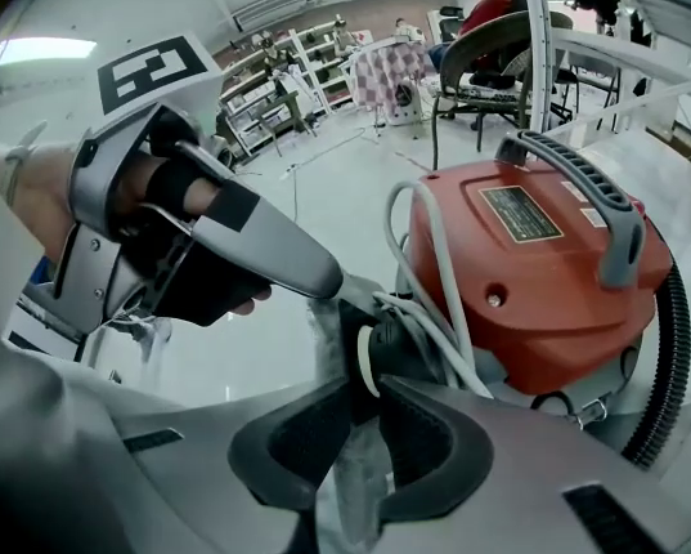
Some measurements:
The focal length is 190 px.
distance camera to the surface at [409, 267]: 4.8 inches
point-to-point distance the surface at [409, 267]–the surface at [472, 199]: 2.6 inches
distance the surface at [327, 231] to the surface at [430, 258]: 31.6 inches
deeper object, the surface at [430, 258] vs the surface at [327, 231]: the surface at [327, 231]
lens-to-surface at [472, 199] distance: 4.4 inches
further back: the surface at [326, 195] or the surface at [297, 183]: the surface at [297, 183]
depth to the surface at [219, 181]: 3.7 inches
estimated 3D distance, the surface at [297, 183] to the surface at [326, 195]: 17.0 inches
